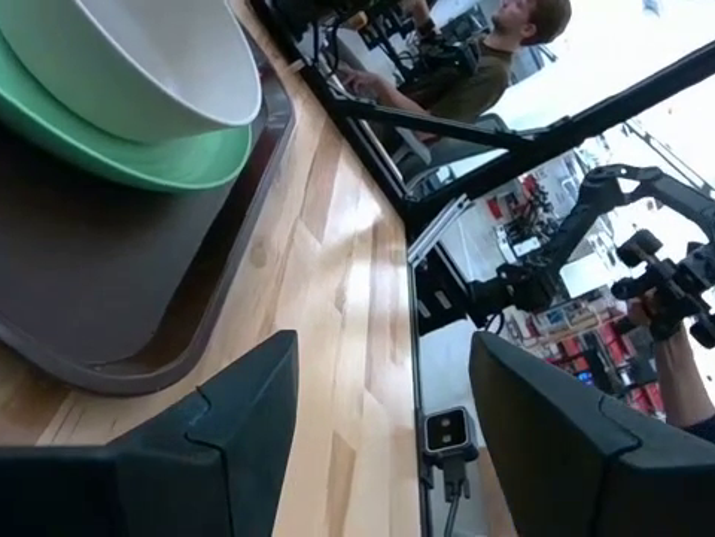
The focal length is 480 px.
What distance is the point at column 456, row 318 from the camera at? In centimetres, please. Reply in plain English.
Its depth is about 99.0 centimetres.
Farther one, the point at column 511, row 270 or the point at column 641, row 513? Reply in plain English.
I think the point at column 511, row 270.
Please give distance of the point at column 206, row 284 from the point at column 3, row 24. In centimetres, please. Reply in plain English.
It's about 16.9 centimetres.
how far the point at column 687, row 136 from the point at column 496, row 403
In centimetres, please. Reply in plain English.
Around 533.7 centimetres, point to point.
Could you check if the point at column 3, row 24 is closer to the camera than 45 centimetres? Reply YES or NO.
YES
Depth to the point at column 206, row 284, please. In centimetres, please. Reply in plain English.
About 29.4 centimetres from the camera.
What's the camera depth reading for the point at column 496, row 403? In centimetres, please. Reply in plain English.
Roughly 9.0 centimetres.
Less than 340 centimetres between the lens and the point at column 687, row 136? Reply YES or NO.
NO
